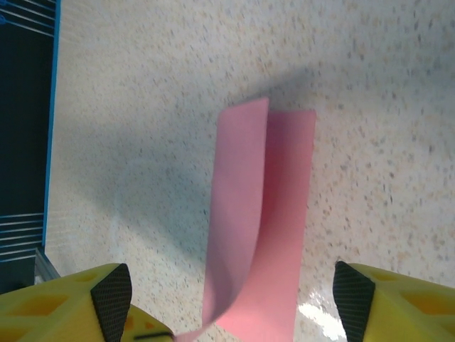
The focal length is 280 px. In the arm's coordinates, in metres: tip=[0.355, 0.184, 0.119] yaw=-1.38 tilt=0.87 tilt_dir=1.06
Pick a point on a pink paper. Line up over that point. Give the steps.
Pink paper: pixel (264, 147)
Going straight down, the gripper lands at: (350, 235)
Gap right in the picture ≈ -0.060 m
Gap up in the picture ≈ 0.062 m
Picture right, in the arm's axes = (cos(yaw), sin(yaw)) = (cos(-1.38), sin(-1.38)) = (0.190, -0.982)
Picture up, in the arm's axes = (-sin(yaw), cos(yaw)) = (0.982, 0.190)
Move = gap right × picture right + gap up × picture up = -0.060 × (0.190, -0.982) + 0.062 × (0.982, 0.190) = (0.049, 0.071) m
New position = tip + move = (0.355, 0.184) + (0.049, 0.071) = (0.404, 0.255) m
Distance to move = √(0.049² + 0.071²) = 0.086 m
Already lined up (within 0.02 m)? 0.086 ≥ 0.02, so no
